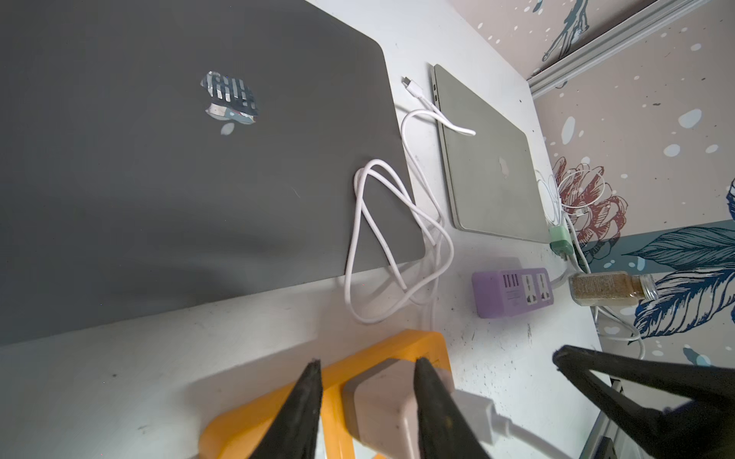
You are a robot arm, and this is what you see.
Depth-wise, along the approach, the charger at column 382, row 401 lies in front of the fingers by 9 mm.
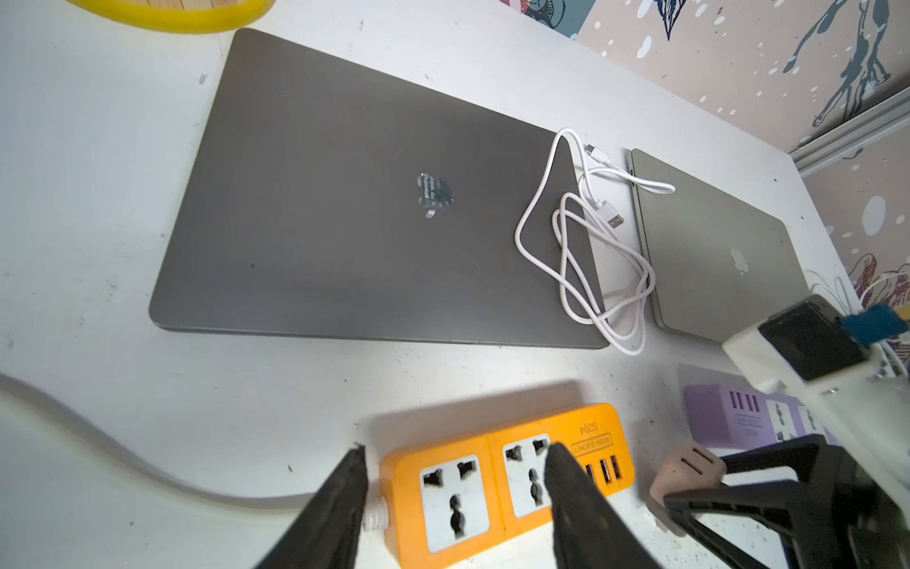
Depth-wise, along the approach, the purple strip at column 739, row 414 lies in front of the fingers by 126 mm.
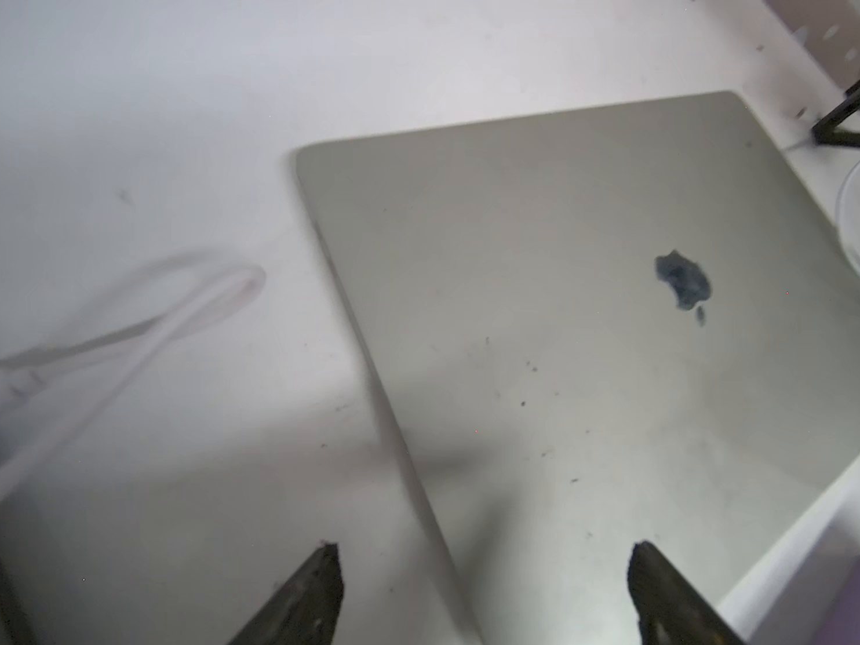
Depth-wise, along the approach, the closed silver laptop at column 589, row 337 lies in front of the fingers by 82 mm.
